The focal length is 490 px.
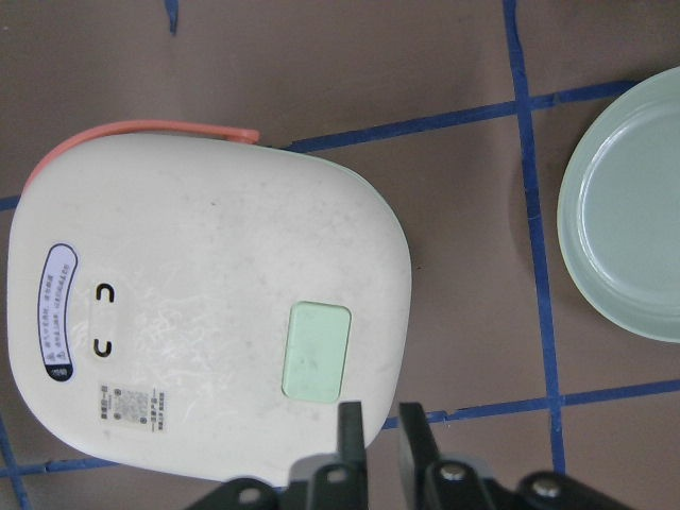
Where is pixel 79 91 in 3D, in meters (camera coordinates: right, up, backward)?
(-0.208, 0.125, -0.381)

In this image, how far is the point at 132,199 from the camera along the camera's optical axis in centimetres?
20.6

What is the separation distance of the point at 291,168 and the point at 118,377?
120mm

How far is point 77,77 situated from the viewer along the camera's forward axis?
379mm

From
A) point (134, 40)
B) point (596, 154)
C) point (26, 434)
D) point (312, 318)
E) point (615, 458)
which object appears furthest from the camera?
point (26, 434)

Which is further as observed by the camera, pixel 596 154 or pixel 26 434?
pixel 26 434

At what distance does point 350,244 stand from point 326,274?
0.016m

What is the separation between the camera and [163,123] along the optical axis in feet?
0.783

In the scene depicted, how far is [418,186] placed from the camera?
14.83 inches

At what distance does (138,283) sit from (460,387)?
28.4 cm

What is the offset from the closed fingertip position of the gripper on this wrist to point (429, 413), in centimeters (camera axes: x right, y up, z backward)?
(5.9, -7.5, -25.0)

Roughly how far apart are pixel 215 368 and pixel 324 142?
0.702 feet

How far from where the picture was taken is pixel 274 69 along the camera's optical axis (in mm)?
369

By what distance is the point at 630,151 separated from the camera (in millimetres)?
351

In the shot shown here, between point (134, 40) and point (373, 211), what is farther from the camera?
point (134, 40)

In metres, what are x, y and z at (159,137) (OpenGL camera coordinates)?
(-0.083, 0.051, -0.218)

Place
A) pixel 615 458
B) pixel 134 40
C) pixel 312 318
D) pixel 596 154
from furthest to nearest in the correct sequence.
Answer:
1. pixel 615 458
2. pixel 134 40
3. pixel 596 154
4. pixel 312 318

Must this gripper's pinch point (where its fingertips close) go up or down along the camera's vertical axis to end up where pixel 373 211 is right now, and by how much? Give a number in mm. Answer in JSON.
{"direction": "up", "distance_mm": 77}

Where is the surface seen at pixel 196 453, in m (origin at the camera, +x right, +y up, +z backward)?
(-0.069, -0.092, -0.225)

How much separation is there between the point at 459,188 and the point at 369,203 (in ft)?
0.603

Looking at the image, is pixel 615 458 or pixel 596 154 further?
pixel 615 458

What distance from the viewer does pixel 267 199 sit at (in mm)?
203

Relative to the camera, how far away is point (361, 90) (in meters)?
0.367

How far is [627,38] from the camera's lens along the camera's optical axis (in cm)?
34.8

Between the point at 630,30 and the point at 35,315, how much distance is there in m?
0.408

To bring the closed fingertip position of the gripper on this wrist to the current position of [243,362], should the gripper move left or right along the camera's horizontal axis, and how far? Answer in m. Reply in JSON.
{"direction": "left", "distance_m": 0.055}

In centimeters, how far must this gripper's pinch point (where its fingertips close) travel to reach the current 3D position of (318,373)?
5.8
